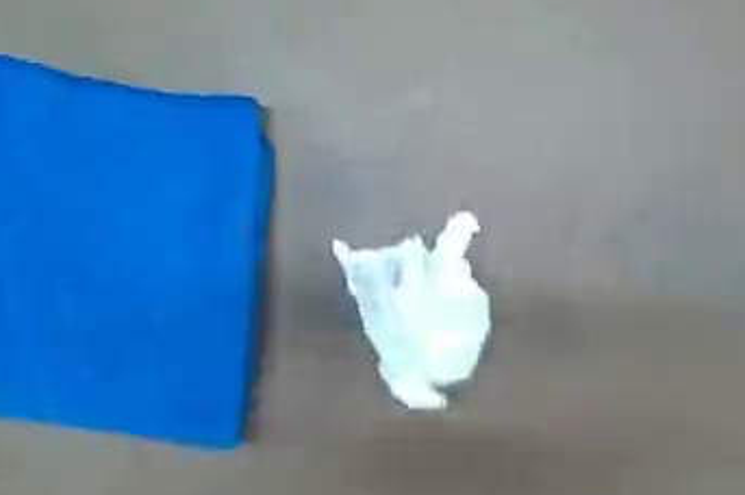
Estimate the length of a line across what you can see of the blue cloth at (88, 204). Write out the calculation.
Physical size ~ 17.6 cm
Edges: (62, 422), (104, 83)
Apparent size = sqrt((104 - 62)**2 + (422 - 83)**2) = 342 px
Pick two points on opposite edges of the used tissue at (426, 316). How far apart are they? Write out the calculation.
Physical size ~ 6.5 cm
Edges: (366, 330), (487, 302)
Apparent size = sqrt((487 - 366)**2 + (330 - 302)**2) = 124 px
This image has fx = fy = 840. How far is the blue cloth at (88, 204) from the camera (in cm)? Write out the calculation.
Depth = focal length * physical size / apparent size = 840 * 17.6 / 342 = 43.2 cm
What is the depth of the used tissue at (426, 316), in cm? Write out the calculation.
Depth = focal length * physical size / apparent size = 840 * 6.5 / 124 = 44.0 cm
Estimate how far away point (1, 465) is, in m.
0.481
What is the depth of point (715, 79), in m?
0.449
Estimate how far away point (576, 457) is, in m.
0.481
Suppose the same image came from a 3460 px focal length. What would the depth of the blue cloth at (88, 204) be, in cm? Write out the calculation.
Depth = focal length * physical size / apparent size = 3460 * 17.6 / 342 = 178.1 cm
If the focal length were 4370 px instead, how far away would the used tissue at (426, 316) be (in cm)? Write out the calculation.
Depth = focal length * physical size / apparent size = 4370 * 6.5 / 124 = 229.1 cm
